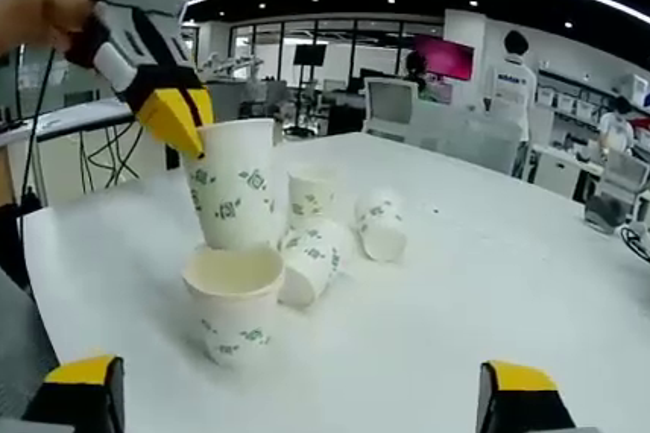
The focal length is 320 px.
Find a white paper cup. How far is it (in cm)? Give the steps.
Position in the image: (316, 251)
Edge pixels: (284, 303), (330, 221)
Span in the image = sqrt((330 - 284)**2 + (303 - 221)**2) = 94 px
Actual span ~ 9.7 cm
Depth = focal length * actual span / span in the image = 320 * 9.7 / 94 = 33.0 cm
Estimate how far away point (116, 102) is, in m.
0.623
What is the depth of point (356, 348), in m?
0.265
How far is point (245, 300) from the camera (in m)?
0.199
